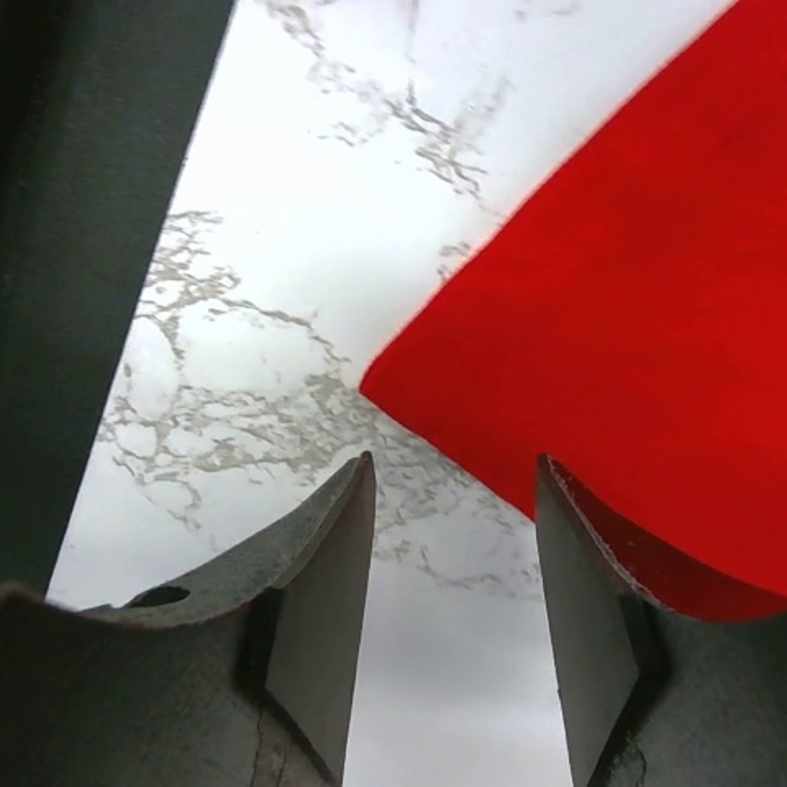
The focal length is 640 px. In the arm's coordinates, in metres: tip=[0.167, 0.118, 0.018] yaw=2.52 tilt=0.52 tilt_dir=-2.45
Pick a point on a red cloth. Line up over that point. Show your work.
Red cloth: at (728, 315)
Spot straight below the gripper: (446, 462)
Gap right in the image ≈ 0.068 m
Gap up in the image ≈ 0.035 m
Image right, in the arm's axes = (cos(yaw), sin(yaw)) = (cos(2.52), sin(2.52)) = (-0.813, 0.582)
Image up, in the arm's axes = (-sin(yaw), cos(yaw)) = (-0.582, -0.813)
Move = gap right × image right + gap up × image up = 0.068 × (-0.813, 0.582) + 0.035 × (-0.582, -0.813) = (-0.076, 0.011) m
Goal = tip + move = (0.167, 0.118) + (-0.076, 0.011) = (0.091, 0.129) m
Distance to move = √((-0.076)² + 0.011²) = 0.077 m
Lined up before moving (within 0.02 m)? 0.077 ≥ 0.02, so no
